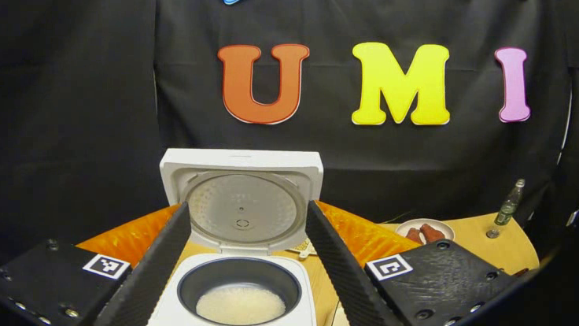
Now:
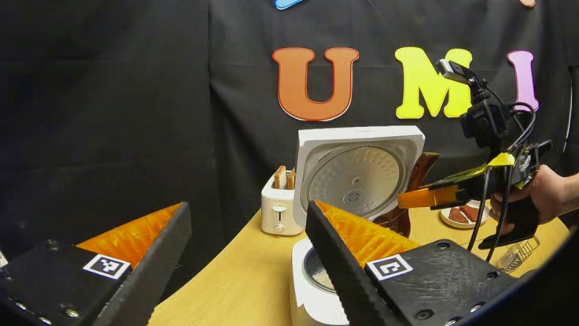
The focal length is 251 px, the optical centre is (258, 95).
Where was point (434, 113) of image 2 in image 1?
[399, 120]
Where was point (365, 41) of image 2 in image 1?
[318, 36]
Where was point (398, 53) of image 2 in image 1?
[357, 50]
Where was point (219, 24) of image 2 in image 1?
[168, 23]
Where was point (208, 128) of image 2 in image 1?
[157, 128]
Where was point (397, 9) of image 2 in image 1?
[358, 0]
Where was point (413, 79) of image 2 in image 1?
[374, 80]
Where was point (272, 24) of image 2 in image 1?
[219, 20]
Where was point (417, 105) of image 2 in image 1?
[377, 109]
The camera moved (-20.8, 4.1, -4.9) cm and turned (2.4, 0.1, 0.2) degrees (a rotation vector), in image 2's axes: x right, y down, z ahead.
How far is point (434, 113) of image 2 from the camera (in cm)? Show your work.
Match in image 1: (399, 120)
Lens distortion: too large to triangulate
Estimated depth: about 79.9 cm
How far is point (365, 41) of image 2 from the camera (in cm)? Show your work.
Match in image 1: (318, 36)
Lens distortion: too large to triangulate
Estimated depth: about 87.9 cm
